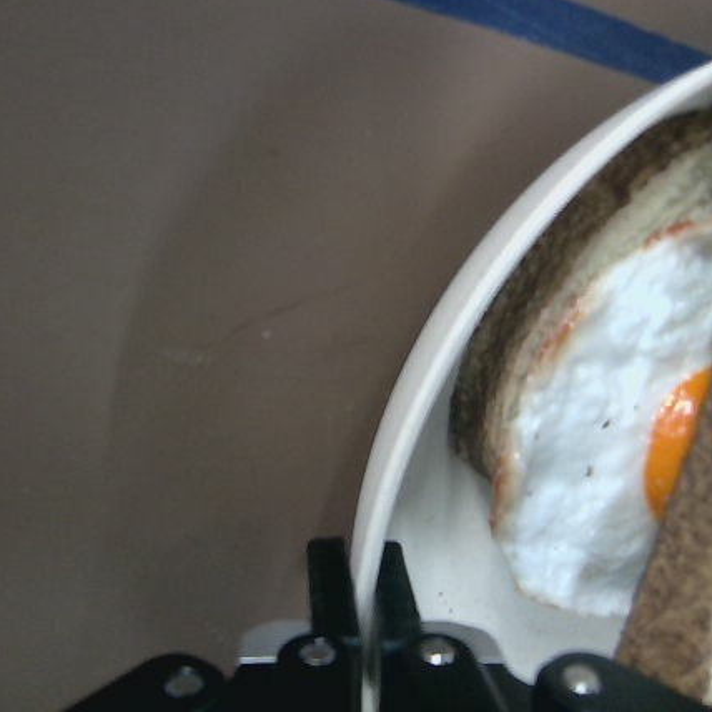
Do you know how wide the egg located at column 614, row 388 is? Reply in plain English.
The real-world width of the egg located at column 614, row 388 is close to 3.5 cm.
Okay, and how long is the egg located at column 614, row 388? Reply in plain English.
The longest side of the egg located at column 614, row 388 is approximately 8.2 cm.
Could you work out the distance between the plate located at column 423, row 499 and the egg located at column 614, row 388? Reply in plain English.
The plate located at column 423, row 499 and the egg located at column 614, row 388 sit about 4.6 cm from each other.
